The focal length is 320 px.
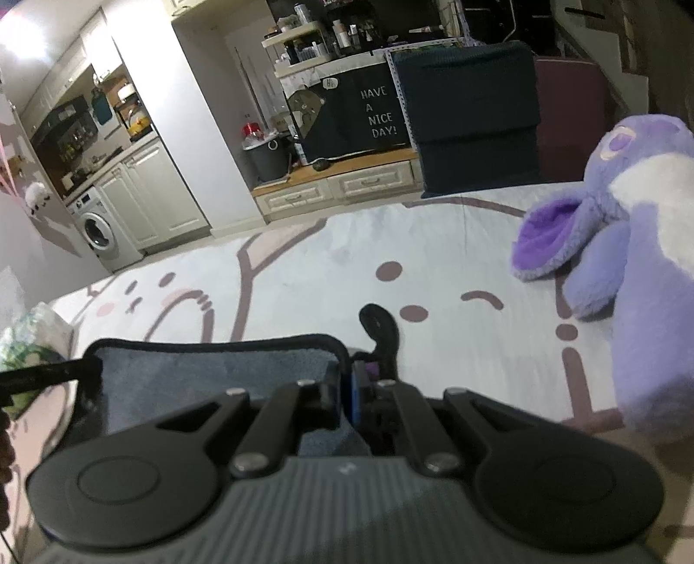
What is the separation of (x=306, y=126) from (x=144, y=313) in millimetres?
1665

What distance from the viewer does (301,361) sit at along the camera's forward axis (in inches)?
6.84

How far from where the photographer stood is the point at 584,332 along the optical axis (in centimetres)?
14.4

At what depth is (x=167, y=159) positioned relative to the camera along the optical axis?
1756 mm

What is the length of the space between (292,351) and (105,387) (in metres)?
0.183

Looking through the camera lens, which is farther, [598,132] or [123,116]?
[123,116]

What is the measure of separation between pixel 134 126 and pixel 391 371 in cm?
234.6

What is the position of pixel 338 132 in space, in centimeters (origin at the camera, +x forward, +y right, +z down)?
(165.7, -4.3, -90.9)

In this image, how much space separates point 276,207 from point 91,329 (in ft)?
5.752

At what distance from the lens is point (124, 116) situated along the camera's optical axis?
1.675 m

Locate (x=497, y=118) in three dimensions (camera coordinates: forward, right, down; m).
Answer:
(0.703, 0.405, -0.471)

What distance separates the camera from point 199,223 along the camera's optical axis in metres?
2.143

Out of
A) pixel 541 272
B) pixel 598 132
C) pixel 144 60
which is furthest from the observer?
pixel 144 60

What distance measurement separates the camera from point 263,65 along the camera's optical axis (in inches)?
65.90

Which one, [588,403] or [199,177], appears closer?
[588,403]

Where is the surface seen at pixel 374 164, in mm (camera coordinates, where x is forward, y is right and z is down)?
(1680, 156, -717)

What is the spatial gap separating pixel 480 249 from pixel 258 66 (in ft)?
7.140

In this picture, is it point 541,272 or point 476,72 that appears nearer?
point 541,272

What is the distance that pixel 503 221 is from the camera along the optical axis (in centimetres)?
23.1

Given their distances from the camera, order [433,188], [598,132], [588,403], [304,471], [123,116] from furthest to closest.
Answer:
1. [123,116]
2. [598,132]
3. [433,188]
4. [588,403]
5. [304,471]

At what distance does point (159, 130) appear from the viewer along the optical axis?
1587 mm

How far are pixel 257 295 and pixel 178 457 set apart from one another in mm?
209

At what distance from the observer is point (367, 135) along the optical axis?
164.0cm
